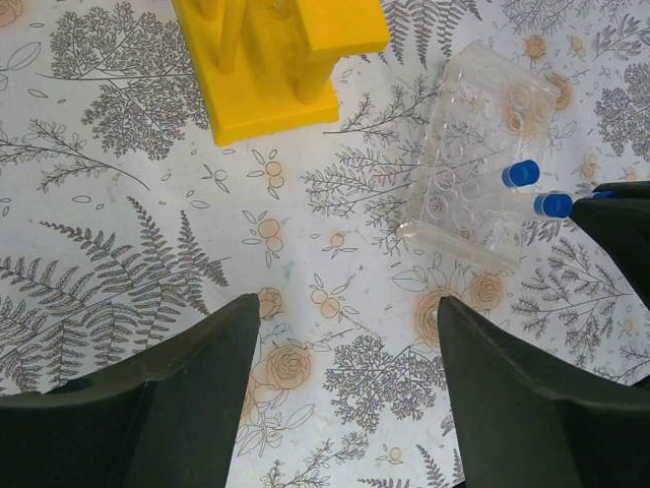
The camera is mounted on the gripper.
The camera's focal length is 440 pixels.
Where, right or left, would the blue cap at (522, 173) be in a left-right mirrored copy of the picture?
Left.
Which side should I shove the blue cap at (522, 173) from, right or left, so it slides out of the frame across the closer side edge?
Left.
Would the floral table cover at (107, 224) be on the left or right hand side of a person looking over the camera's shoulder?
Left.
